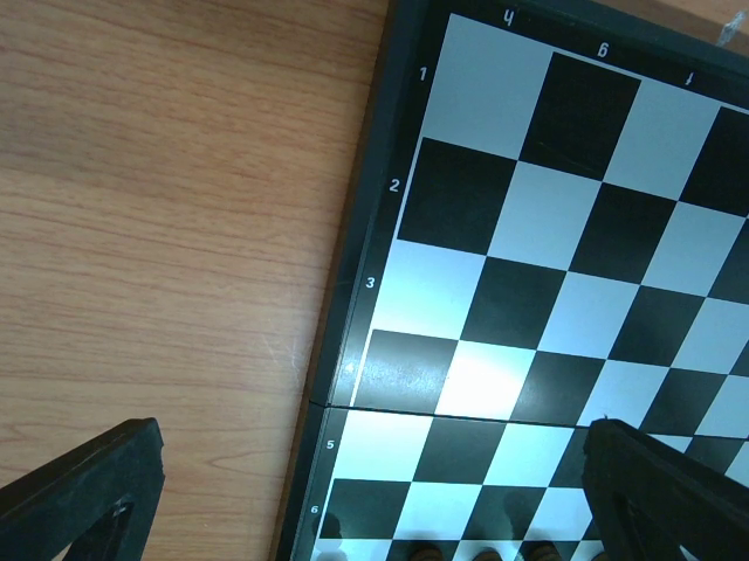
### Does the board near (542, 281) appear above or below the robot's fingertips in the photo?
above

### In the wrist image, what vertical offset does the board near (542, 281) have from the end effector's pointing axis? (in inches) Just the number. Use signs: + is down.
-0.2

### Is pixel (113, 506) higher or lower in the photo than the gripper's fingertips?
lower

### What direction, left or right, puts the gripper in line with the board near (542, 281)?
right

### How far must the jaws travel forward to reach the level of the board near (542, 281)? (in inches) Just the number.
2.8

